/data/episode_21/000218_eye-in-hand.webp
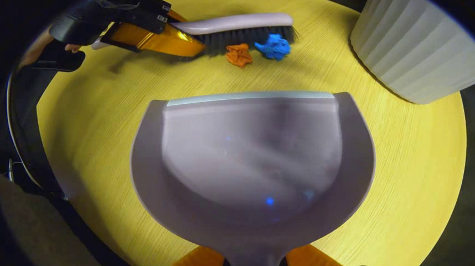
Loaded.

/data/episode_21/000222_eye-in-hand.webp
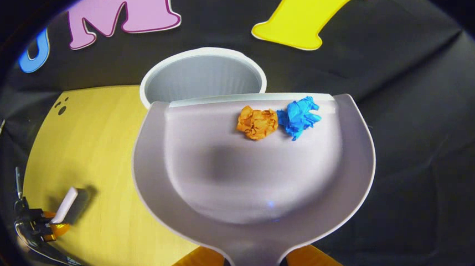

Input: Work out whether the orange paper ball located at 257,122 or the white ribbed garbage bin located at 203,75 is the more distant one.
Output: The white ribbed garbage bin.
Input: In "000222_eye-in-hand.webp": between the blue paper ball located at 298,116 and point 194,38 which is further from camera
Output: Point 194,38.
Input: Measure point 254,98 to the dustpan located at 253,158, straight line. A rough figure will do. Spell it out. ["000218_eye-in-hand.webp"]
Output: Sixty-eight millimetres.
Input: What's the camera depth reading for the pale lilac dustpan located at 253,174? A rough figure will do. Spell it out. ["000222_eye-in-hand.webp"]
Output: One hundred fifty-nine millimetres.
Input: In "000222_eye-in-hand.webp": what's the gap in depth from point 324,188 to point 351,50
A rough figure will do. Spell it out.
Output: One hundred sixty-one millimetres.
